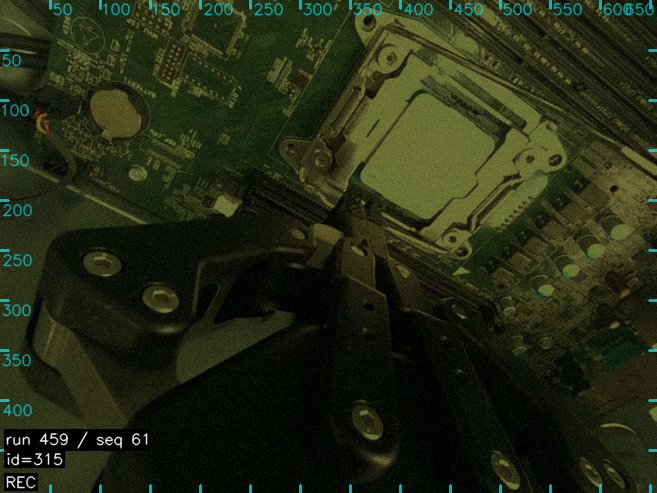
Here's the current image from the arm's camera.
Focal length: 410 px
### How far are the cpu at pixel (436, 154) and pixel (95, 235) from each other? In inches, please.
5 inches

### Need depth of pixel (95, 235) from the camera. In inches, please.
3 inches

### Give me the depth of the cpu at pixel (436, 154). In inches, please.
6 inches

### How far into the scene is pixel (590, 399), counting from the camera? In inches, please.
8 inches

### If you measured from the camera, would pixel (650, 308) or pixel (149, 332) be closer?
Pixel (149, 332)

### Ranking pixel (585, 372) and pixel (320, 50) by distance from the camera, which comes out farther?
Pixel (585, 372)

